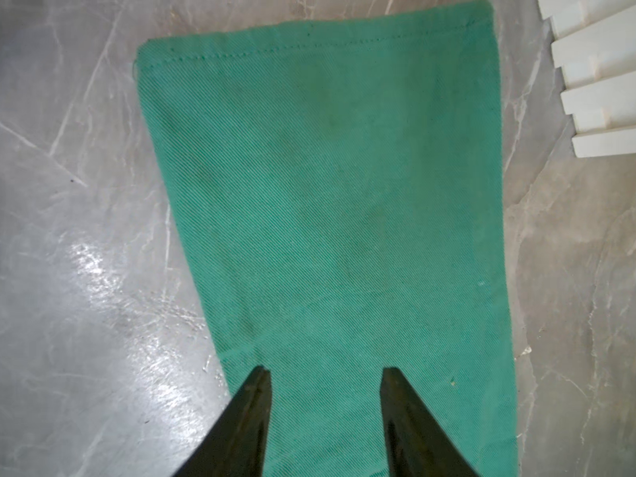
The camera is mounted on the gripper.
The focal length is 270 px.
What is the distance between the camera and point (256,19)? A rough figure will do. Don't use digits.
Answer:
Fifteen centimetres.
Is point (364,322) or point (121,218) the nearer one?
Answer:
Point (121,218).
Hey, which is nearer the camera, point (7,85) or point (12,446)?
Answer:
Point (7,85).
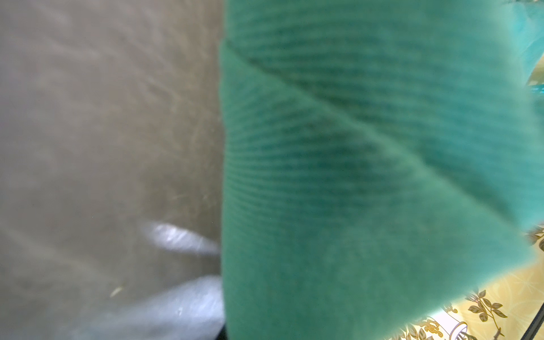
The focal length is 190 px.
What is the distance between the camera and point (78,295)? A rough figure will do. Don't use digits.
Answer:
Five centimetres.
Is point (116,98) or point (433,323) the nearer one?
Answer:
Point (116,98).
